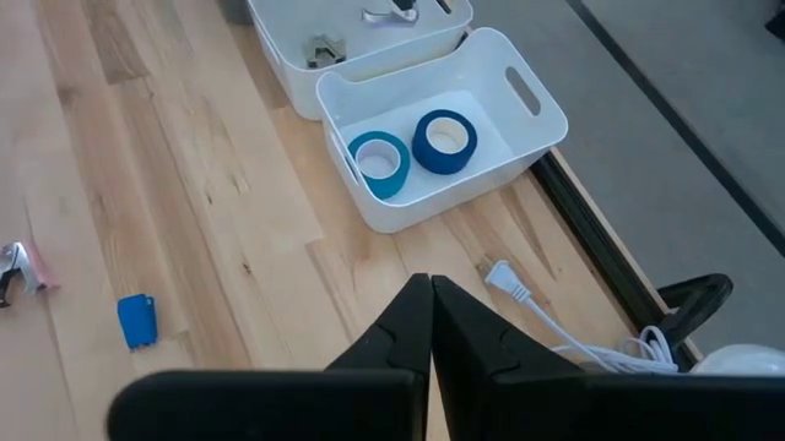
the small blue stapler at [136, 321] length: 0.039 m.
